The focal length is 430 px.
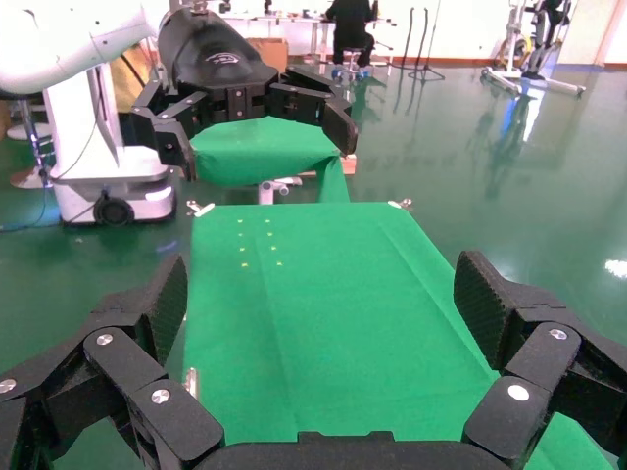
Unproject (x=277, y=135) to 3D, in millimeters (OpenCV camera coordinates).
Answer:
(-124, -342, 1472)

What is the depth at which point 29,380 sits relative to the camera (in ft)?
0.285

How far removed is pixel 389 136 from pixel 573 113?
1725 millimetres

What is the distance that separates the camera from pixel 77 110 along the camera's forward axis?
1.668 meters

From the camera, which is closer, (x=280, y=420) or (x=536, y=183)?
(x=280, y=420)

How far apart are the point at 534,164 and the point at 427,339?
246.1 centimetres

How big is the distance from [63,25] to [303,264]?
0.571m

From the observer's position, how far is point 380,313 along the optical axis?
77.2 cm

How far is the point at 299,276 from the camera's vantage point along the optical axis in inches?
33.53

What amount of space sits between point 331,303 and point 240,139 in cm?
82.7

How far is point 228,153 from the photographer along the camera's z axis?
52.99 inches

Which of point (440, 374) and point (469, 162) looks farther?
point (469, 162)

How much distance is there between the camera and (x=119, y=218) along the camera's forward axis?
1812 mm

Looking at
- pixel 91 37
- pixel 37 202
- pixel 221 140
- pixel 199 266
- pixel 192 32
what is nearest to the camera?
pixel 192 32

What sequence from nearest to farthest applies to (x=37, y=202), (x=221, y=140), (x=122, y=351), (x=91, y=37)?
(x=122, y=351), (x=91, y=37), (x=221, y=140), (x=37, y=202)

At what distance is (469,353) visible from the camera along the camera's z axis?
0.699 metres

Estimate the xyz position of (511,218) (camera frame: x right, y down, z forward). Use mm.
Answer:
(1005, -81, 2210)

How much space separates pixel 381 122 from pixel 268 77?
3198 mm

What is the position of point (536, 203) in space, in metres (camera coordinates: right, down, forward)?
(1.202, -0.171, 2.356)

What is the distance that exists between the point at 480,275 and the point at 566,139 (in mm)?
3559

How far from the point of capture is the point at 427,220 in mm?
2186

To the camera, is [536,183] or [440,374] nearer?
[440,374]

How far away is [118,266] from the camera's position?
5.455ft
